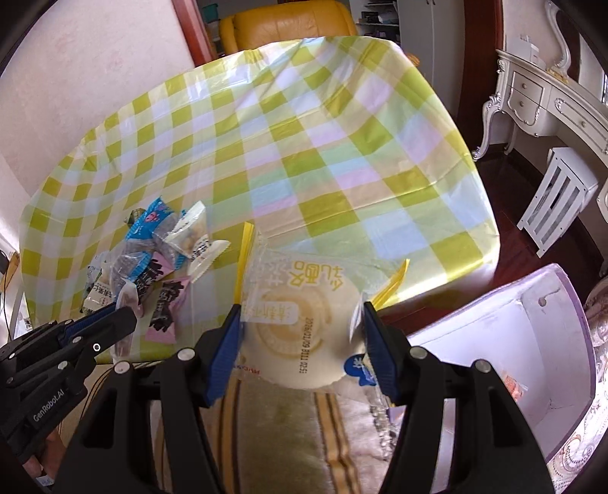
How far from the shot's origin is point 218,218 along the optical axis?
29.2cm

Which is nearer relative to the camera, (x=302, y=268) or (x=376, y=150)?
(x=302, y=268)

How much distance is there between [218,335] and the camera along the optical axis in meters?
0.086

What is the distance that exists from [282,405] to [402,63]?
16.51 inches

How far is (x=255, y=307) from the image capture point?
3.97 inches

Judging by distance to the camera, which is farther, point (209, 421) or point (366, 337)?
point (209, 421)

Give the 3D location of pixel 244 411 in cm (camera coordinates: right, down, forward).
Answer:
(-3.8, 10.6, 12.4)

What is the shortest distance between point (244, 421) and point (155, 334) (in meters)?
0.130

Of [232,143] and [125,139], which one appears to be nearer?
[232,143]

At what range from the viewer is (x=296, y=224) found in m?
0.261

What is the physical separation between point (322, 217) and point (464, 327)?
25.6 cm

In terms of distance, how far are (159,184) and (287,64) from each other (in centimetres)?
40.0

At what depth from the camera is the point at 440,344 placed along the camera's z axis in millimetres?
233

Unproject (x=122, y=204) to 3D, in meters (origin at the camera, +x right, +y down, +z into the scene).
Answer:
(-0.393, -0.100, 0.390)

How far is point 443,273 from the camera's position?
0.649ft

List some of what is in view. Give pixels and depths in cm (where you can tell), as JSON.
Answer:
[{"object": "lilac open box", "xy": [512, 342]}, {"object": "striped cushion", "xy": [296, 436], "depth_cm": 10.9}]

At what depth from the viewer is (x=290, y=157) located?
33.9 centimetres

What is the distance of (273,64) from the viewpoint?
451mm
